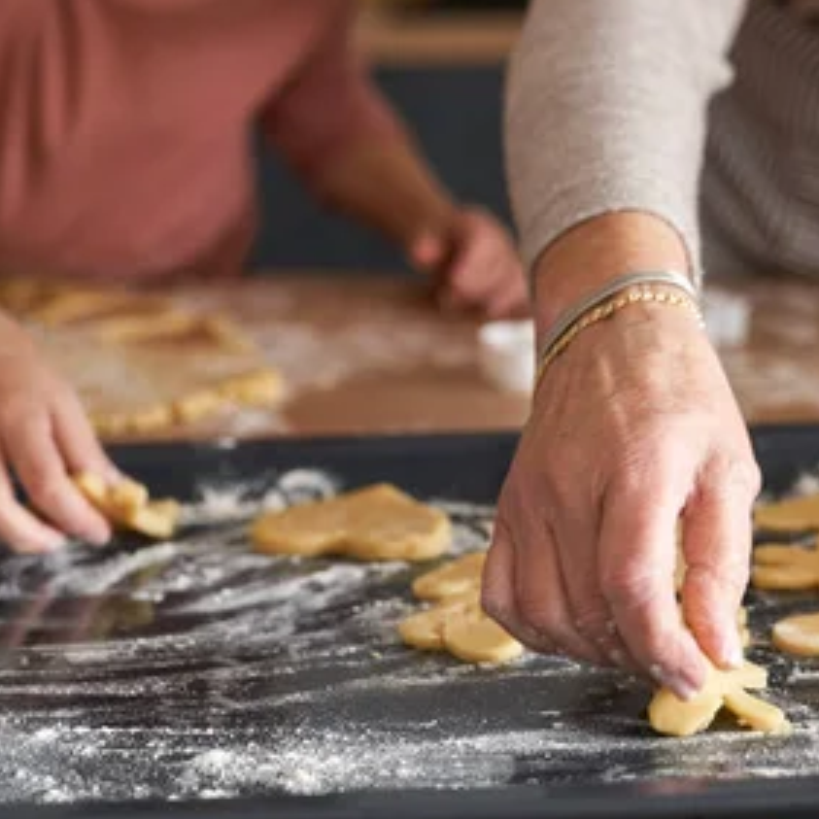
Prompt: Work out how far the spot at (45, 65) is from the camera's viewpoint. Use meters.
Response: 1.80 metres

Prompt: The heart shaped cookie near (357, 528) — depth? Use meters.
Response: 1.26 metres

Prompt: So how far is the spot at (132, 94) from the heart shaped cookie near (357, 528)? Use meters.
Response: 0.66 metres

Prompt: Is it the spot at (290, 654) or the spot at (132, 94) that's closer to the camera?
Response: The spot at (290, 654)

